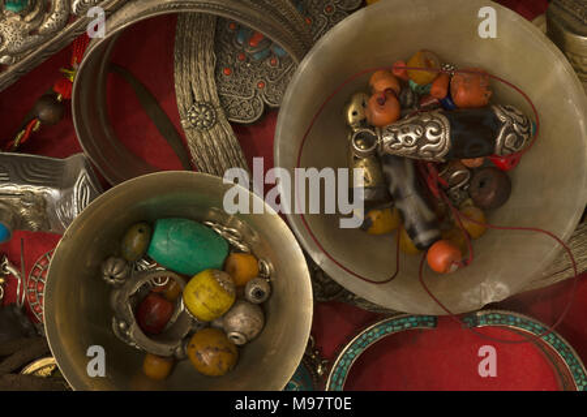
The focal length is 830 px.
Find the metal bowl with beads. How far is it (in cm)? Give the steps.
Position in the image: (97, 308)
Edges: (47, 279), (311, 297)
Apparent size = √((311 − 47)² + (297 − 279)²) = 265 px
Physical size ≈ 9.8 cm
Distance = focal length × physical size / apparent size = 830 × 9.8 / 265 = 30.7 cm
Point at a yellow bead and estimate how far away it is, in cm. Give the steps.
Position in the image: (209, 295)
Edges: (189, 312), (230, 276)
Apparent size = √((230 − 189)² + (312 − 276)²) = 55 px
Physical size ≈ 2.0 cm
Distance = focal length × physical size / apparent size = 830 × 2.0 / 55 = 30.2 cm
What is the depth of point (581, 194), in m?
0.30
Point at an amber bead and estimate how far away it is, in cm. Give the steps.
Position in the image: (211, 352)
Edges: (192, 338), (234, 366)
Apparent size = √((234 − 192)² + (366 − 338)²) = 50 px
Physical size ≈ 1.9 cm
Distance = focal length × physical size / apparent size = 830 × 1.9 / 50 = 31.5 cm
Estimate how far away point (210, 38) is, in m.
0.35
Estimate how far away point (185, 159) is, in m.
0.36
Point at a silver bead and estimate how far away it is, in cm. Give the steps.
Position in the image: (243, 322)
Edges: (231, 340), (255, 304)
Apparent size = √((255 − 231)² + (340 − 304)²) = 43 px
Physical size ≈ 1.6 cm
Distance = focal length × physical size / apparent size = 830 × 1.6 / 43 = 30.9 cm
